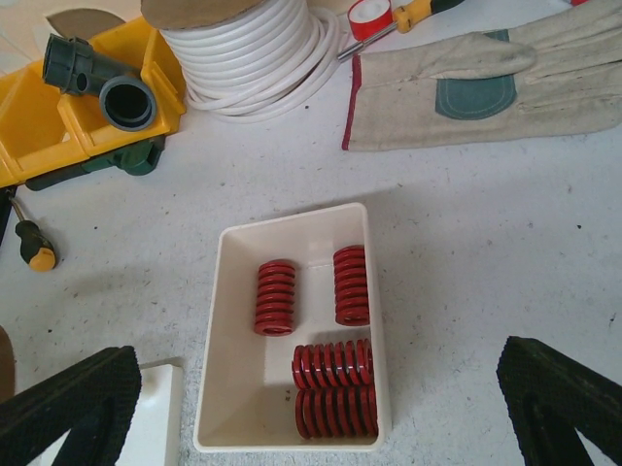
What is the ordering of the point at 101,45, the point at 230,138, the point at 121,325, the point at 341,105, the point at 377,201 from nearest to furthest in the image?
the point at 377,201, the point at 121,325, the point at 341,105, the point at 230,138, the point at 101,45

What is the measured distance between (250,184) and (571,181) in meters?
0.280

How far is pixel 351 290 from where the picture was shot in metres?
0.264

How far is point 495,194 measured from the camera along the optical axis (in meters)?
0.295

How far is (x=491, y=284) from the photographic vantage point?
26.4cm

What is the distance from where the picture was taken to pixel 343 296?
0.266m

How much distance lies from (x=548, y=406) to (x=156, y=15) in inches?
17.27

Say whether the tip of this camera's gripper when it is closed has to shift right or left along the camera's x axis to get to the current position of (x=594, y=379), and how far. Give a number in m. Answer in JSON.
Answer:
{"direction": "right", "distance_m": 0.050}

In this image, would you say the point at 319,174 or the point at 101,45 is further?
the point at 101,45

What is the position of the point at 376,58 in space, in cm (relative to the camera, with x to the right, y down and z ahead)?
(7.2, -18.1, 39.4)

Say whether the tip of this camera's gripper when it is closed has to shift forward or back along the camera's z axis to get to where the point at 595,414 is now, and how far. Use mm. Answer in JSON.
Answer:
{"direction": "back", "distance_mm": 33}

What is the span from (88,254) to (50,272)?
0.180ft

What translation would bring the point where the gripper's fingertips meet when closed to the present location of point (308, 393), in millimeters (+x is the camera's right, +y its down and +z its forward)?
(-1, 71, 147)

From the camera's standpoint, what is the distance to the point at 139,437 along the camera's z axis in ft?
0.921

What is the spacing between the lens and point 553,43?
1.089 ft

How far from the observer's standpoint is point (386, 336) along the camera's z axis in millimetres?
270

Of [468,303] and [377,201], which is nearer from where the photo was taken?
[468,303]

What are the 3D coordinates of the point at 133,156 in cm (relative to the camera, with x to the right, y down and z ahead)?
(-20.8, -8.9, 44.8)

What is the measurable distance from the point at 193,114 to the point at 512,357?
0.478 meters

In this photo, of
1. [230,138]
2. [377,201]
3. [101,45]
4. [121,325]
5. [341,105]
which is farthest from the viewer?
[101,45]

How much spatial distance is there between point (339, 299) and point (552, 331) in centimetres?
13.8

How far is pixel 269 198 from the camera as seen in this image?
1.219ft

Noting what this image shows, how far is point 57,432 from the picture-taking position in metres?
0.068

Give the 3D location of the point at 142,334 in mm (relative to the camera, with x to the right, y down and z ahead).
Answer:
(-151, 94, 343)

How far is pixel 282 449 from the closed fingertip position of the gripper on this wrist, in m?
0.123

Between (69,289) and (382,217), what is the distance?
1.114 ft

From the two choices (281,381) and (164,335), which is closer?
(281,381)
